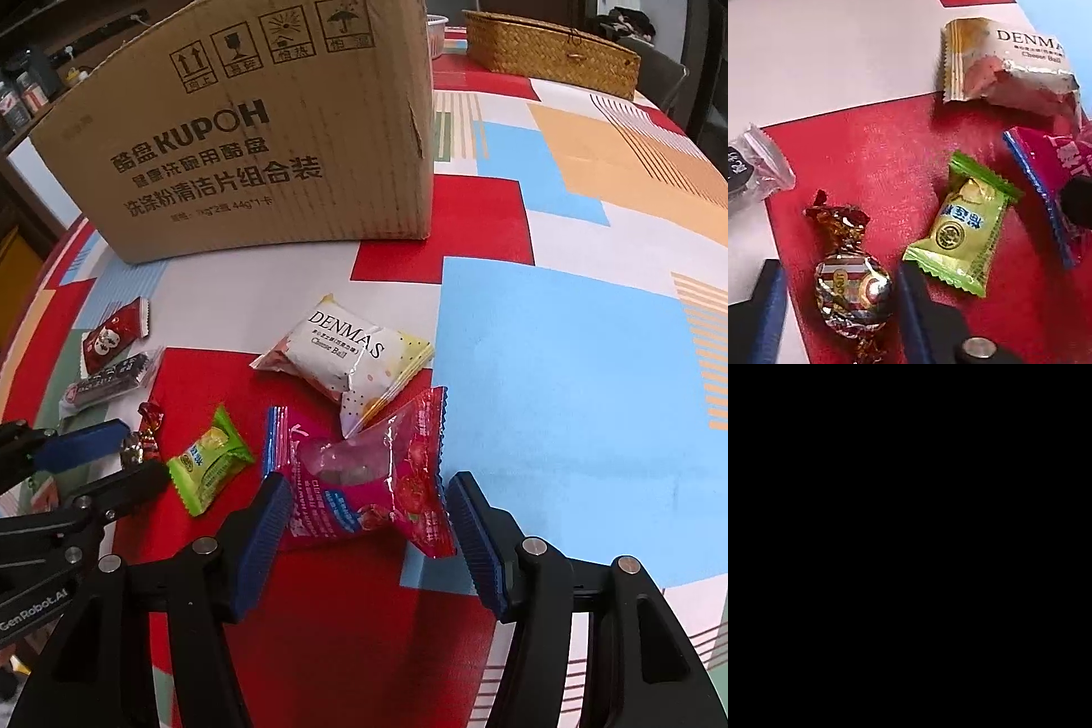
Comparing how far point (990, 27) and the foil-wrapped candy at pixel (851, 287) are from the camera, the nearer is the foil-wrapped candy at pixel (851, 287).
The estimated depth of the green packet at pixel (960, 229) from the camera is 13.0 cm.
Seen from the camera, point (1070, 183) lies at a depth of 13.9 cm.
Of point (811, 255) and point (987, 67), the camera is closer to point (811, 255).
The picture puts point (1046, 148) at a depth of 14.9 cm.
